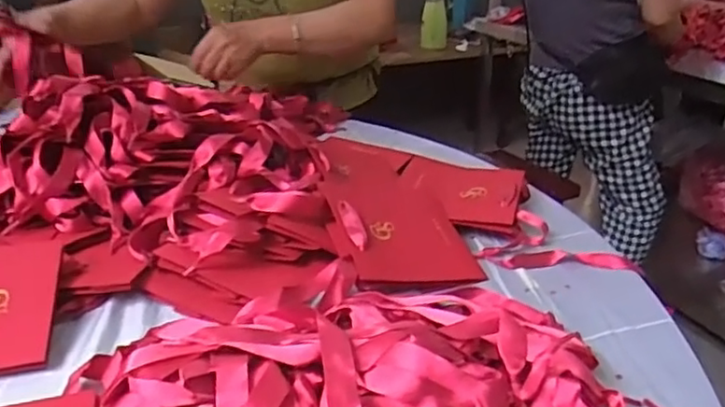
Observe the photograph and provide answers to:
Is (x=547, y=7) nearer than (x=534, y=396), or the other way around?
(x=534, y=396)

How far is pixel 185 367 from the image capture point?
0.43m

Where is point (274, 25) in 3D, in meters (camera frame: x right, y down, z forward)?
(-0.140, -0.283, 1.006)

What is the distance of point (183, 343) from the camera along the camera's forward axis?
1.441ft

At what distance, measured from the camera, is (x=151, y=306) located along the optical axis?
569mm

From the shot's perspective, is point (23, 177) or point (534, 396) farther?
point (23, 177)

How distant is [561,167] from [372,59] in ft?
2.52

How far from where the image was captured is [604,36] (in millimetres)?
1510

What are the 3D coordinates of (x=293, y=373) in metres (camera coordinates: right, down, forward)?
(-0.047, 0.115, 0.429)

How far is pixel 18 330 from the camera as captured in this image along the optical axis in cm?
51.1

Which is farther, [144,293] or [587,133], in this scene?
[587,133]

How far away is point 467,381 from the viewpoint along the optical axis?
1.351 ft

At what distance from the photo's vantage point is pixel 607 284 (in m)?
0.60

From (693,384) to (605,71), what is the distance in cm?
123.5

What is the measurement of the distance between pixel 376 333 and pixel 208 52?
0.66 m

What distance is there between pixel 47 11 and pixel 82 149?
417 mm

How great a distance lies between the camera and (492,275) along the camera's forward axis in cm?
61.7

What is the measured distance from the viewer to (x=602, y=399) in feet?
1.40

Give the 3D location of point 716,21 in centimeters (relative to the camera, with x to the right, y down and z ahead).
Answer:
(102.1, -52.7, 182.6)

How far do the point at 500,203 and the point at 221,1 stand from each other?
675mm

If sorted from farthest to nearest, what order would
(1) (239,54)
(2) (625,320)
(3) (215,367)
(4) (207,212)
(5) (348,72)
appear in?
(5) (348,72) → (1) (239,54) → (4) (207,212) → (2) (625,320) → (3) (215,367)

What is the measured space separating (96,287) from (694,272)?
1.73 m

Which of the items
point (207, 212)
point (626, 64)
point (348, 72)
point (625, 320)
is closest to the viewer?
point (625, 320)
